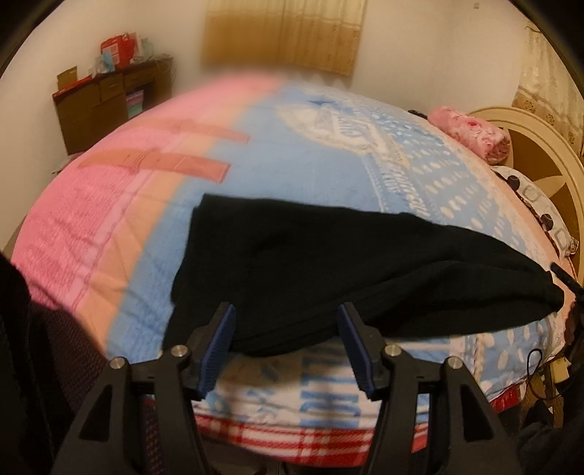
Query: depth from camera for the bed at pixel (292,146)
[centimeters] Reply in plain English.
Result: About 35.9 cm from the camera.
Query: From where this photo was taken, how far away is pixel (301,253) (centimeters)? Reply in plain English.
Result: Roughly 18.5 cm from the viewpoint.
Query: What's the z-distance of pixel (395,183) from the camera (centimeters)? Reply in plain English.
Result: Pixel (395,183) sits about 33.0 cm away.
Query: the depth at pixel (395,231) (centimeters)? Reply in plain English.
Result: Maybe 20.9 cm.
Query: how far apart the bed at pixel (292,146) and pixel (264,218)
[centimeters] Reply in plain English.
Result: Close to 23.0 cm.
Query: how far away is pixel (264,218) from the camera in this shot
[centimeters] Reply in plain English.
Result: Approximately 19.0 cm.
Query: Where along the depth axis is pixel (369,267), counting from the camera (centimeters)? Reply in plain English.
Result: I'd estimate 18.0 cm.
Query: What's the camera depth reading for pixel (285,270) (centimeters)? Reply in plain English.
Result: I'd estimate 17.5 cm.
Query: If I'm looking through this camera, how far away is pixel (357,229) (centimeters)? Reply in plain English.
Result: Estimated at 20.6 cm.
